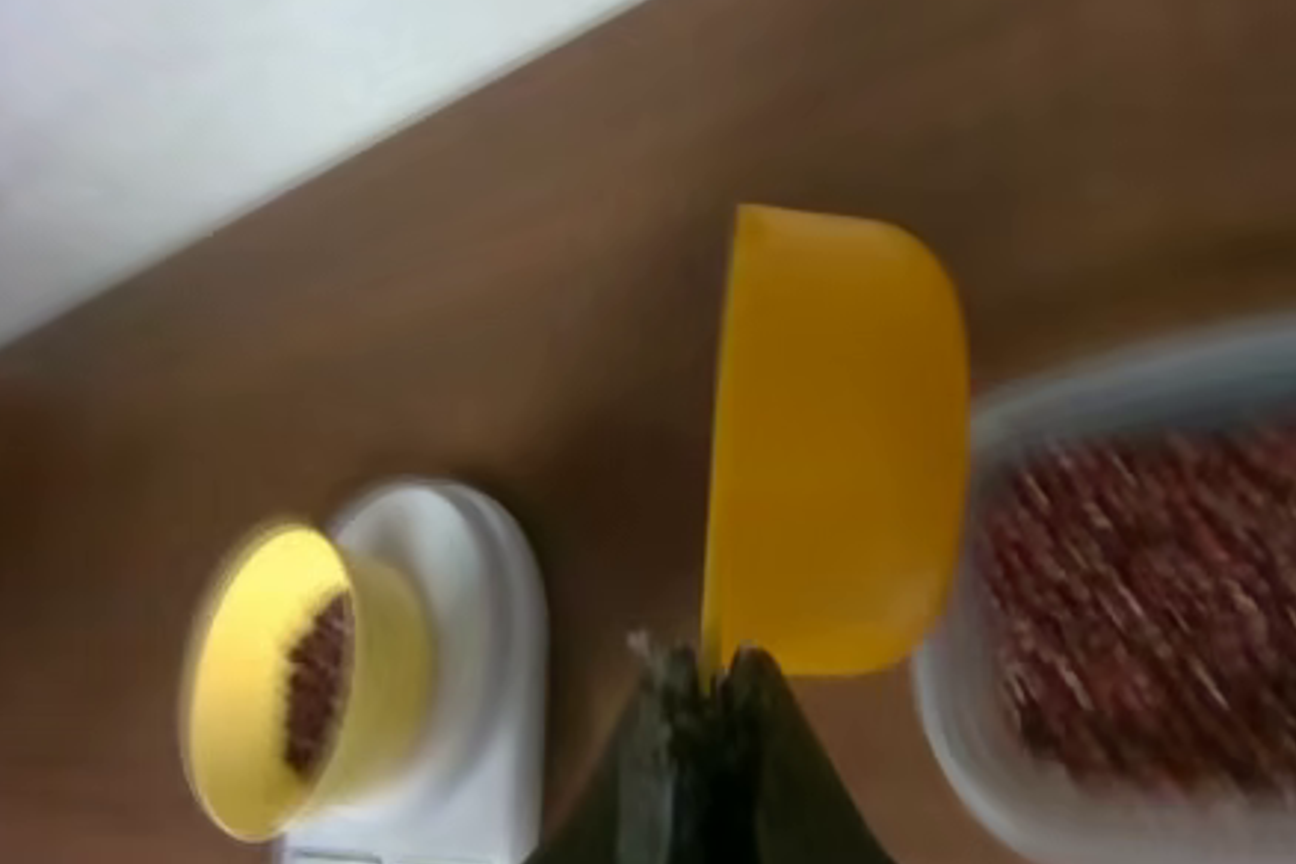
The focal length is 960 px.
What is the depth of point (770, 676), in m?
0.083
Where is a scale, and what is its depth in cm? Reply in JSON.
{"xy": [448, 821], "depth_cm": 38.8}
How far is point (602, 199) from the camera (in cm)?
49.3
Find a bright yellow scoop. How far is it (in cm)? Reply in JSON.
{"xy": [841, 406], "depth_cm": 11.1}
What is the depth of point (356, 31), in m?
0.550
